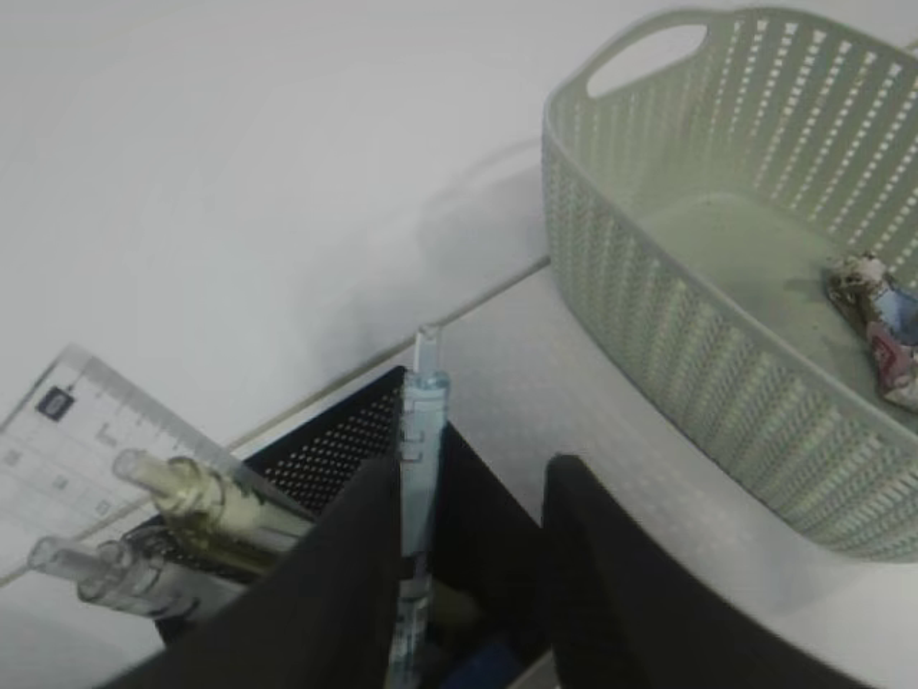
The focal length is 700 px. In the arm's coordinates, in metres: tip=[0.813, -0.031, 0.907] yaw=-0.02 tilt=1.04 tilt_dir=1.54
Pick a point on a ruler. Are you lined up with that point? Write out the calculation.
Ruler: pixel (79, 432)
Where the gripper would land if lowered straight down: (467, 592)
Gap right in the image ~ -0.067 m
Gap up in the image ~ 0.011 m
Image right, in the arm's axes = (cos(yaw), sin(yaw)) = (cos(-0.02), sin(-0.02)) = (1.000, -0.020)
Image up, in the arm's axes = (-sin(yaw), cos(yaw)) = (0.020, 1.000)
Move = gap right * image right + gap up * image up = -0.067 * (1.000, -0.020) + 0.011 * (0.020, 1.000) = (-0.067, 0.012) m
Target = tip + move = (0.813, -0.031) + (-0.067, 0.012) = (0.746, -0.019) m
Distance to move = sqrt((-0.067)**2 + 0.012**2) = 0.068 m
Lined up (within 0.02 m)? 0.068 >= 0.02, so no
